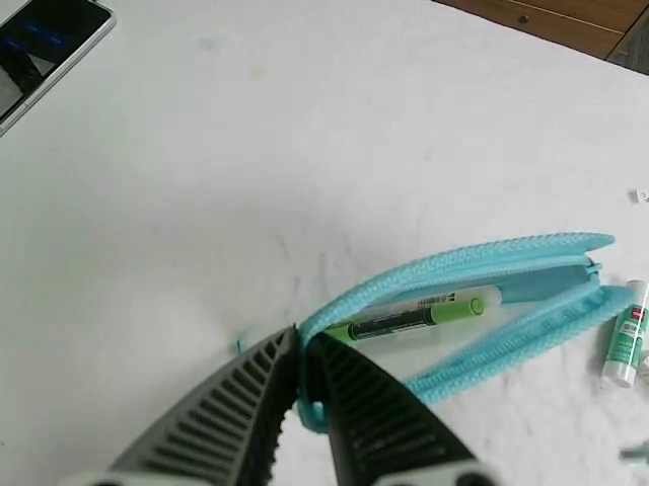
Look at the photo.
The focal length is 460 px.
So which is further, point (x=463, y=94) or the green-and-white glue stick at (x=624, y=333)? point (x=463, y=94)
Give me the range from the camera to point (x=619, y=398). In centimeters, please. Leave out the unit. 31.8
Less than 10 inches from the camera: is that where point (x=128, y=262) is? No.
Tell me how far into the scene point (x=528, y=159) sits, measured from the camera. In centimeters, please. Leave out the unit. 38.7
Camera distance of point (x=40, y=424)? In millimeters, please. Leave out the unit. 315
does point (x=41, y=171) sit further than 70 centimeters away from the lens No.
